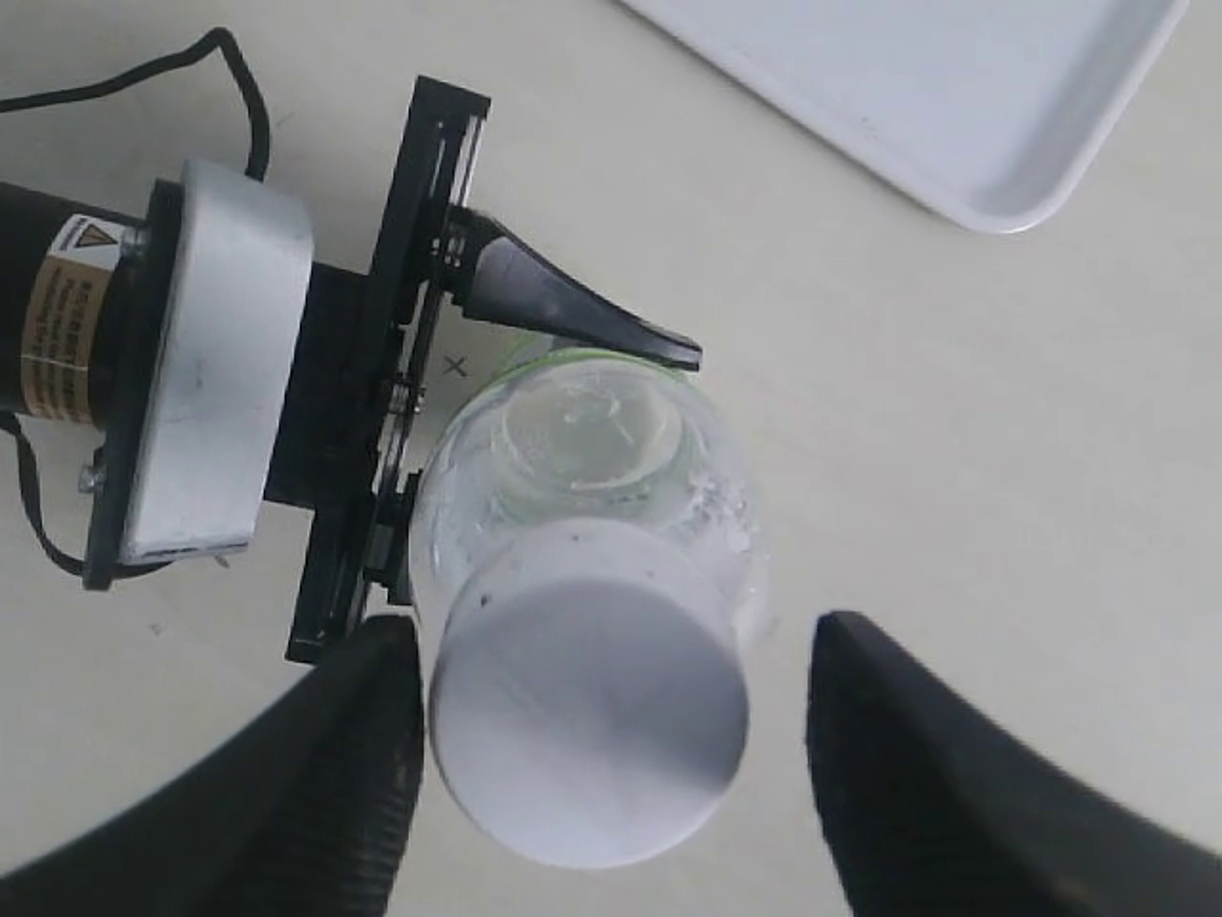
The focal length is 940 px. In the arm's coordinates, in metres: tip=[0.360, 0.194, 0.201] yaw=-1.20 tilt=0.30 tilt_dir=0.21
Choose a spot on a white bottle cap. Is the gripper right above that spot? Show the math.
White bottle cap: pixel (587, 705)
Going straight down, the gripper lands at: (620, 686)
Offset right in the picture ≈ -0.005 m
Offset up in the picture ≈ 0.004 m
Picture right, in the arm's axes = (cos(yaw), sin(yaw)) = (cos(-1.20), sin(-1.20)) = (0.362, -0.932)
Picture up, in the arm's axes = (-sin(yaw), cos(yaw)) = (0.932, 0.362)
Move = offset right × picture right + offset up × picture up = -0.005 × (0.362, -0.932) + 0.004 × (0.932, 0.362) = (0.002, 0.006) m
Target = tip + move = (0.360, 0.194) + (0.002, 0.006) = (0.362, 0.200) m
Length of the move = √(0.002² + 0.006²) = 0.006 m
Lined up (within 0.02 m)? 0.006 < 0.02, so yes
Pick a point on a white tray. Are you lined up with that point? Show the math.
White tray: pixel (982, 104)
Going straight down, the gripper lands at: (620, 686)
Offset right in the picture ≈ 0.150 m
Offset up in the picture ≈ 0.140 m
Picture right, in the arm's axes = (cos(yaw), sin(yaw)) = (cos(-1.20), sin(-1.20)) = (0.362, -0.932)
Picture up, in the arm's axes = (-sin(yaw), cos(yaw)) = (0.932, 0.362)
Move = offset right × picture right + offset up × picture up = 0.150 × (0.362, -0.932) + 0.140 × (0.932, 0.362) = (0.185, -0.089) m
Target = tip + move = (0.360, 0.194) + (0.185, -0.089) = (0.545, 0.105) m
Length of the move = √(0.185² + (-0.089)²) = 0.205 m
Lined up (within 0.02 m)? 0.205 ≥ 0.02, so no
